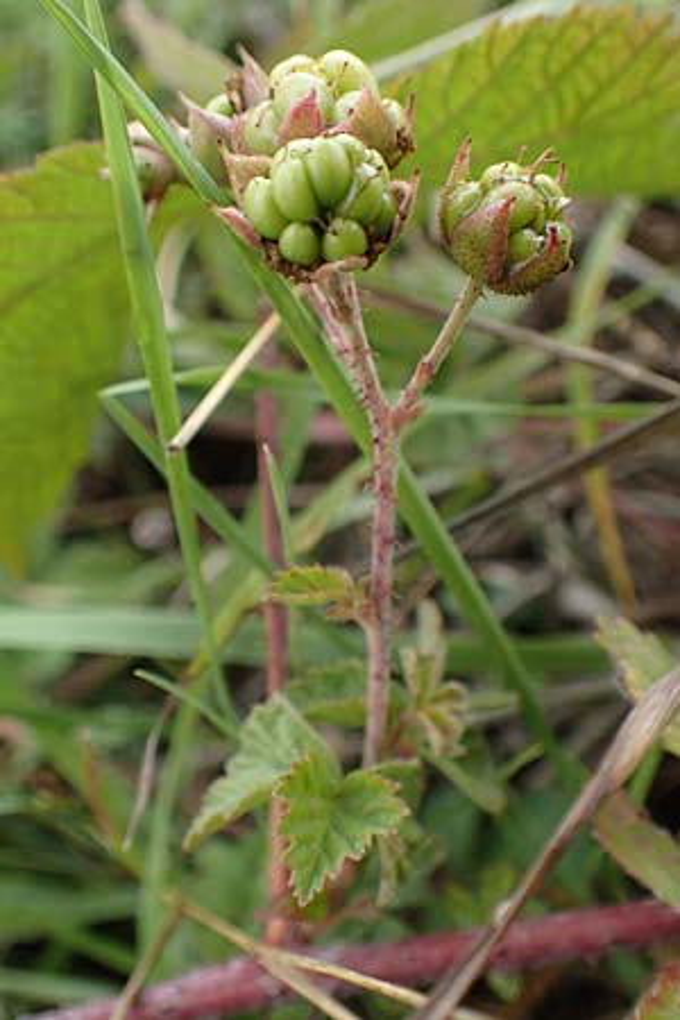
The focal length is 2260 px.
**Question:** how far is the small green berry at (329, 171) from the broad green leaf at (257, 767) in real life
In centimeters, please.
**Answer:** 6.2 cm

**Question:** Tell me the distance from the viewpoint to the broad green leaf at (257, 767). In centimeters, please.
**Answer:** 21.2 cm

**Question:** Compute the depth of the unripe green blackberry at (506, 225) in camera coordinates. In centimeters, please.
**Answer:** 17.9 cm

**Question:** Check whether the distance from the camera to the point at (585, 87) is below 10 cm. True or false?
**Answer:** false

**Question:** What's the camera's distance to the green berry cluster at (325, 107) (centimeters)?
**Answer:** 18.6 cm

